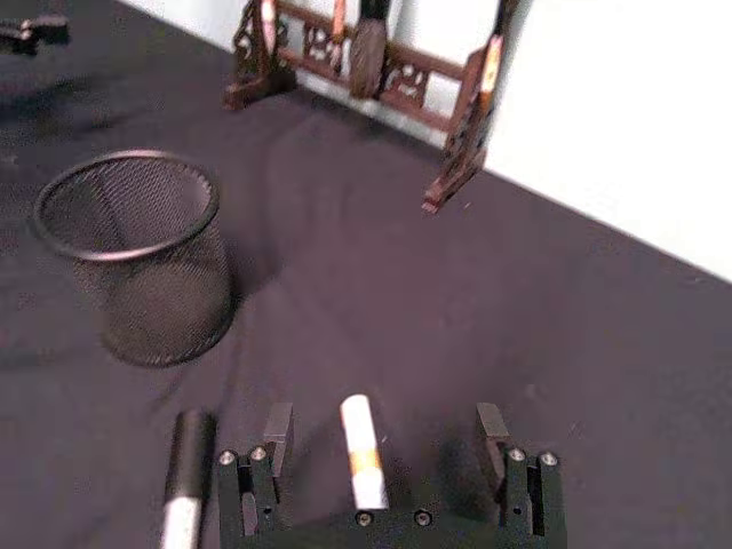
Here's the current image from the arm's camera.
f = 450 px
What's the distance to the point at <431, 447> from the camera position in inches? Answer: 9.9 in
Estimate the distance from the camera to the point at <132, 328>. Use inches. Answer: 9.8 in
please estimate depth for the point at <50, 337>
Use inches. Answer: 10.9 in
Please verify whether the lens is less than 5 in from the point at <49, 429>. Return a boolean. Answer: false
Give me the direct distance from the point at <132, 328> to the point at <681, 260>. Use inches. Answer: 16.8 in
